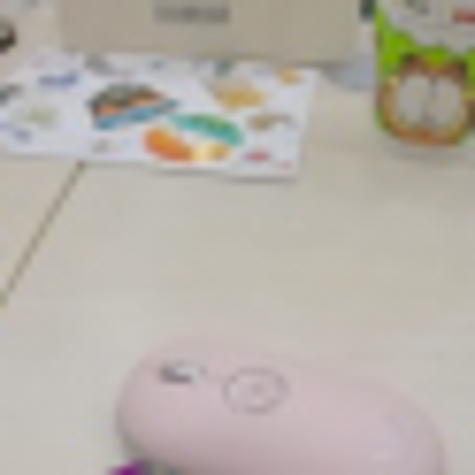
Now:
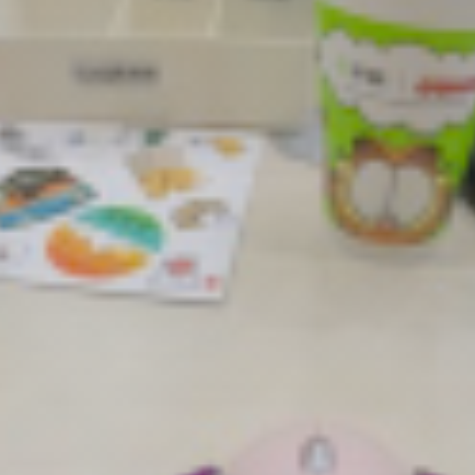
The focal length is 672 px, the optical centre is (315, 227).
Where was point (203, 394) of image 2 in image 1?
[284, 241]
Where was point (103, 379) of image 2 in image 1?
[202, 231]
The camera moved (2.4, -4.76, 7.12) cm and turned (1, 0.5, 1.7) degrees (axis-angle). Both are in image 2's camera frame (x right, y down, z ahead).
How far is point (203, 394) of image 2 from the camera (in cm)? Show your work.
Match in image 1: (284, 241)
Lens distortion: too large to triangulate
Estimated depth: about 23.3 cm
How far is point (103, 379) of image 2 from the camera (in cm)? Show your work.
Match in image 1: (202, 231)
Lens distortion: too large to triangulate
Estimated depth: about 23.5 cm
